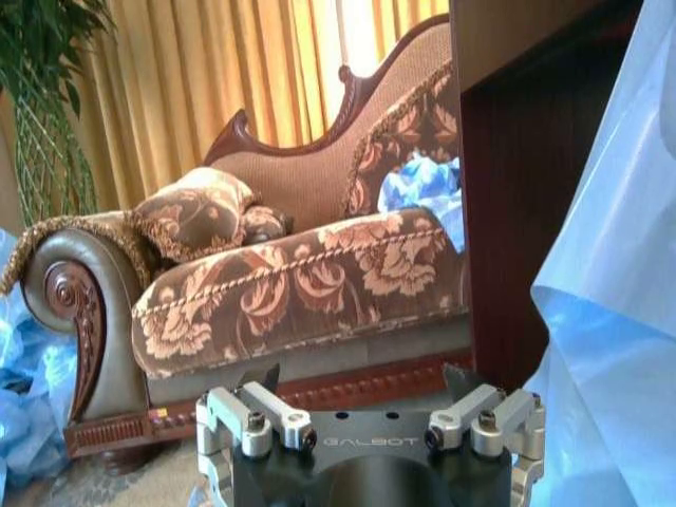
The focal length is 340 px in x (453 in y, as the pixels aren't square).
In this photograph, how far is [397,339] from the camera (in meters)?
1.01

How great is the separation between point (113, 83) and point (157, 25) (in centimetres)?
43.2

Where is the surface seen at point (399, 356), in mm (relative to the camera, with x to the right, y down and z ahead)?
(176, 218, 1027)

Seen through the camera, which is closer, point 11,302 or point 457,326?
point 457,326

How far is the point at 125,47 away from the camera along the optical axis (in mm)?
2264

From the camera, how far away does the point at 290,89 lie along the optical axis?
225.8 cm

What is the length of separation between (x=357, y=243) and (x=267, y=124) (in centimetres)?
157.3

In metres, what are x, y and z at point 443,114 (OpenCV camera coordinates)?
(0.464, -0.493, 1.559)

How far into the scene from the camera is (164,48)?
88.67 inches

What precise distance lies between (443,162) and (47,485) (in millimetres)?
1702

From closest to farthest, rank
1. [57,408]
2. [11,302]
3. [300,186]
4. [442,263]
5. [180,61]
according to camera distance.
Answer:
[442,263]
[57,408]
[11,302]
[300,186]
[180,61]

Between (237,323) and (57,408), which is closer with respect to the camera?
(237,323)

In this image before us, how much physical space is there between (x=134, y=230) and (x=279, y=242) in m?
0.47

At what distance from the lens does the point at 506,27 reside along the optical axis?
16.25 inches

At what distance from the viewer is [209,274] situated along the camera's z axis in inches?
37.52

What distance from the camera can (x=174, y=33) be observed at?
88.11 inches

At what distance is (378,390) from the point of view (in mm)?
1024

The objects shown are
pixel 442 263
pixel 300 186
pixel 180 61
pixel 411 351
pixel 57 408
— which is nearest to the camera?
pixel 442 263

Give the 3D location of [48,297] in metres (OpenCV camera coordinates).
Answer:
(-0.841, 0.083, 0.976)

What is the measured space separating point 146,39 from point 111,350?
189.1 cm

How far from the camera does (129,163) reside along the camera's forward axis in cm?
233.0

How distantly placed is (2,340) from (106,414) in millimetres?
539

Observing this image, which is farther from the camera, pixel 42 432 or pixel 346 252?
pixel 42 432
